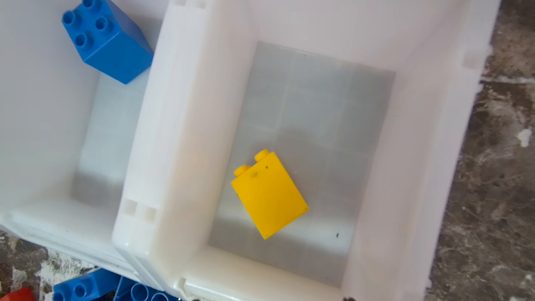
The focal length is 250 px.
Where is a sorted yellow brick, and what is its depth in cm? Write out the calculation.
Location: (270, 194)
Edges: (251, 166), (287, 225)
Apparent span = √((287 − 251)² + (225 − 166)²) = 69 px
Actual span ≈ 3.9 cm
Distance from the camera = focal length × actual span ÷ apparent span = 250 × 3.9 ÷ 69 = 14.1 cm
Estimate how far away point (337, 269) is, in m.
0.171
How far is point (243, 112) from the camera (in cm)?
18.0
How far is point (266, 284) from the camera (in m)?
0.148
